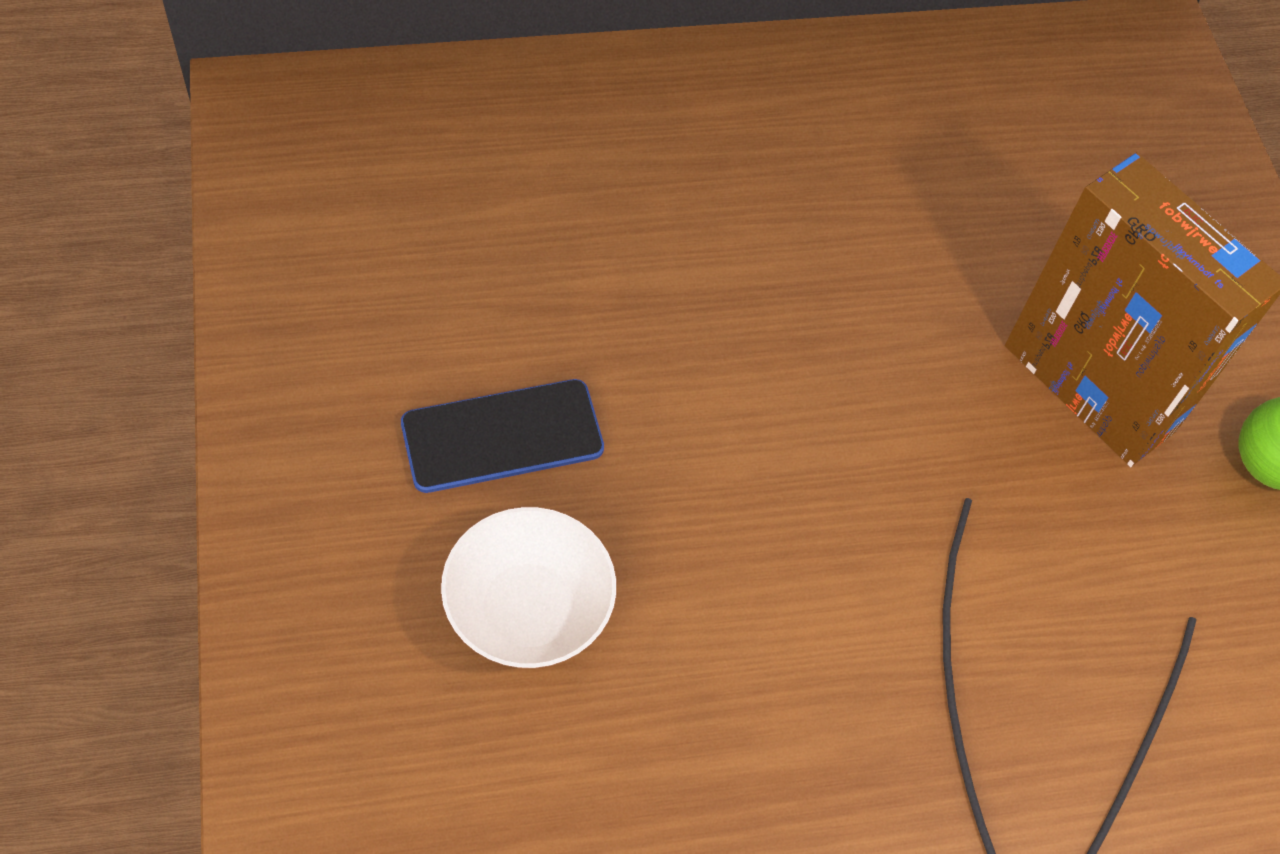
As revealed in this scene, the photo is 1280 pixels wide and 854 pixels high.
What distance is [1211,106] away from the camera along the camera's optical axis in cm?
149.4

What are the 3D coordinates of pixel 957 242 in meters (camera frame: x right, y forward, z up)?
(0.291, 1.386, 0.169)

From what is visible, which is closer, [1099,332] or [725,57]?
[1099,332]

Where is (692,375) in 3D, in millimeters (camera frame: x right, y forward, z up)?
(45, 1293, 44)

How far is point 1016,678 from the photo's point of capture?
3.853ft

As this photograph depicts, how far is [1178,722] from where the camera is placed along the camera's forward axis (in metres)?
1.17

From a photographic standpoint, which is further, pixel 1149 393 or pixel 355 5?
pixel 355 5

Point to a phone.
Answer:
(501,435)

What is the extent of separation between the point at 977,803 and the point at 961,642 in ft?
0.42

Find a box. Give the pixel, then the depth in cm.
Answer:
(1140, 308), 116.3 cm

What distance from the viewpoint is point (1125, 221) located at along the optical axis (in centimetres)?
112.7

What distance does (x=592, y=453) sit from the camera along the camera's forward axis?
1.24m

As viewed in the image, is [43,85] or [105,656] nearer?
[105,656]

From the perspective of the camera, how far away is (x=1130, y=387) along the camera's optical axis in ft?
4.01

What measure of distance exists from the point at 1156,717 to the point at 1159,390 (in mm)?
255

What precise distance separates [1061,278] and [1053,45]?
407 mm

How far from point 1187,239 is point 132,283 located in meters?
1.61

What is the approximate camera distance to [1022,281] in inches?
53.89

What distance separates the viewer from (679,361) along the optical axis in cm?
130.0
